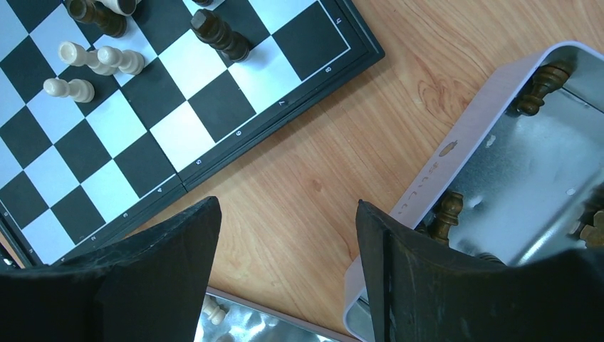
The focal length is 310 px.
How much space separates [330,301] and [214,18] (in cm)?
20.4

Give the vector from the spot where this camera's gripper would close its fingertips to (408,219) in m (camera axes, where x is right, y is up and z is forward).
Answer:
(0.069, -0.011, 0.026)

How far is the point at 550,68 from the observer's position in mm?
172

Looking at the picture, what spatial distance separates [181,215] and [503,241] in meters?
0.21

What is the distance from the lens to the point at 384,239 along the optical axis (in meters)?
0.10

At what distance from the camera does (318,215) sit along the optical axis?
0.733 ft

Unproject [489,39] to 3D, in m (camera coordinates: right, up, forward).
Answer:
(0.120, 0.082, 0.191)

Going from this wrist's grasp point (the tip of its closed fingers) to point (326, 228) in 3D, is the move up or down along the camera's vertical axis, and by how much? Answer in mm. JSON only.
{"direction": "down", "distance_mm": 25}

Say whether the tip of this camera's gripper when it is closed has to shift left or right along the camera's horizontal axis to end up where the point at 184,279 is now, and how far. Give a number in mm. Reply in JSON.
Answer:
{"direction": "left", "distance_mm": 33}

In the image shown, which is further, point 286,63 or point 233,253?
point 233,253

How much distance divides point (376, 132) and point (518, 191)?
100mm

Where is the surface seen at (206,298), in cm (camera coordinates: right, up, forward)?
(-7.1, -10.1, 23.6)

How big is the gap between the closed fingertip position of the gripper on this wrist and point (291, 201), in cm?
7.6

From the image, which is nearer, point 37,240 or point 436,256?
point 436,256

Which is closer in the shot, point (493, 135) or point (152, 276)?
point (152, 276)

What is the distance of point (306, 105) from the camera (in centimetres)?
19.7

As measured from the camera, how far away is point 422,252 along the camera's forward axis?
0.08 meters

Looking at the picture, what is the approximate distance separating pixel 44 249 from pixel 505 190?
0.34 m

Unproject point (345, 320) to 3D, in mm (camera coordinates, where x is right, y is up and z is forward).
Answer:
(27, -87, 175)

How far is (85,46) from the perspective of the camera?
211 mm

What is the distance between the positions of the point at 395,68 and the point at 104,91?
0.20 meters

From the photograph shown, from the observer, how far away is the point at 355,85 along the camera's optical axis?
0.21 meters

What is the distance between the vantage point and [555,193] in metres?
0.20

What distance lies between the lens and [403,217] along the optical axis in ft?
0.60

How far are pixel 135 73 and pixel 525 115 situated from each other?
0.25m

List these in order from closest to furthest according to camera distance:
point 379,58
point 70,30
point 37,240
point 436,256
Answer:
point 436,256 → point 379,58 → point 70,30 → point 37,240

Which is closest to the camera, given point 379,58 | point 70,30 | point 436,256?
point 436,256
